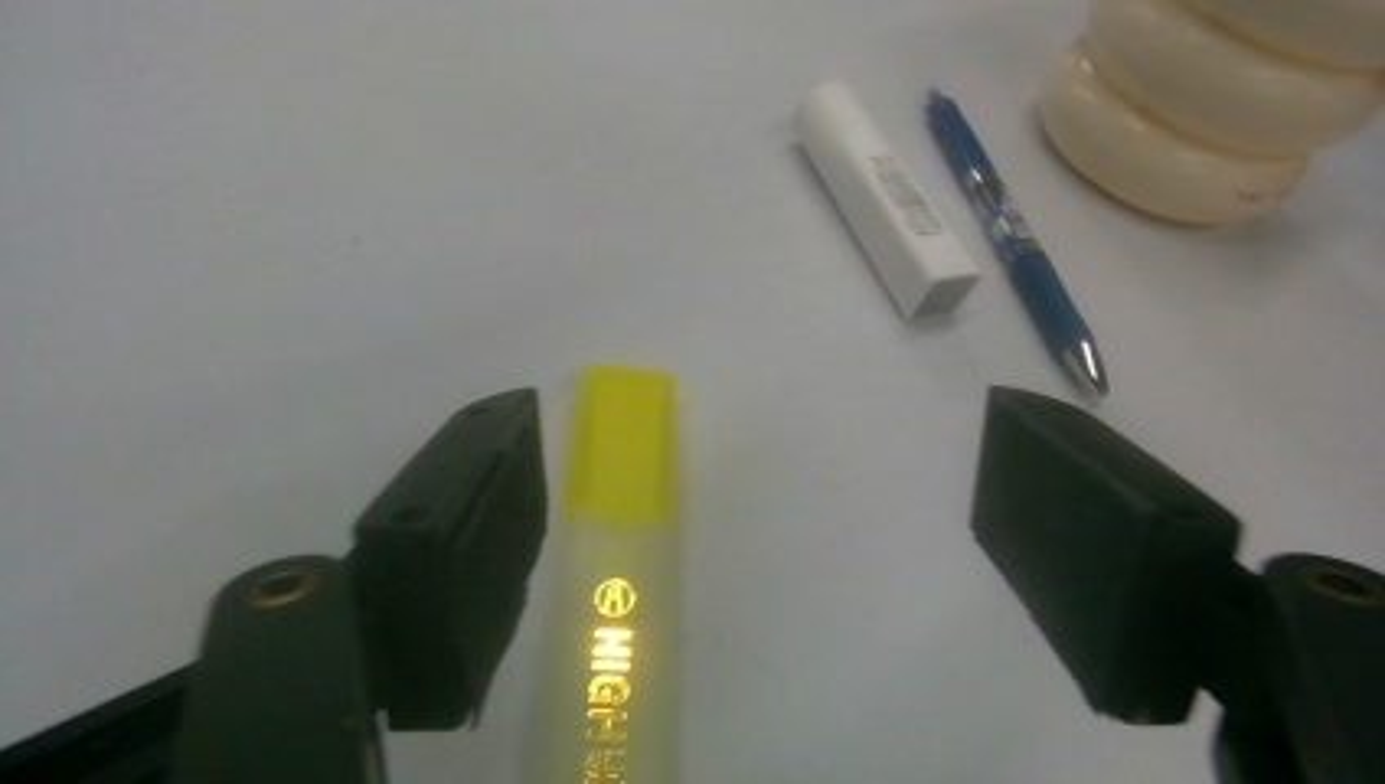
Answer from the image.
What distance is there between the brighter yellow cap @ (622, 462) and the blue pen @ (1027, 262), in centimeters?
15.4
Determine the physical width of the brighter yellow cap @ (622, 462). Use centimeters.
2.3
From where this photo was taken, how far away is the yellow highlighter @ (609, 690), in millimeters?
130
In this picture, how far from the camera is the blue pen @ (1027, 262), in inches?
8.9
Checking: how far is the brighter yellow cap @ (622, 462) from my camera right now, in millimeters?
155
